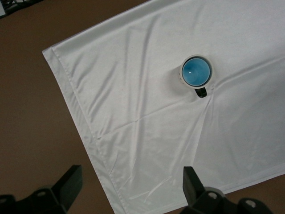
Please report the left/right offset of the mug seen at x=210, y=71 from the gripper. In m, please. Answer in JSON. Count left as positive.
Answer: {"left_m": -0.196}
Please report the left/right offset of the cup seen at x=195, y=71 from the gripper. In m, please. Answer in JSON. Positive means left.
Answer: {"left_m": -0.156}
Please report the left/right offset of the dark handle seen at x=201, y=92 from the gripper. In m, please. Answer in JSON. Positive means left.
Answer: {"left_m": -0.177}
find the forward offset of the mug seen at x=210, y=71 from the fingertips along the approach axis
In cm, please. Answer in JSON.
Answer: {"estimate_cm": 33.3}
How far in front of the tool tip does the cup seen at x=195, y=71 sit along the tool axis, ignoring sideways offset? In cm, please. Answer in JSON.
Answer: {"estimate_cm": 34.2}
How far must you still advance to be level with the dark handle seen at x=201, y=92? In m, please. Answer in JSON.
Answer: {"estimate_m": 0.346}
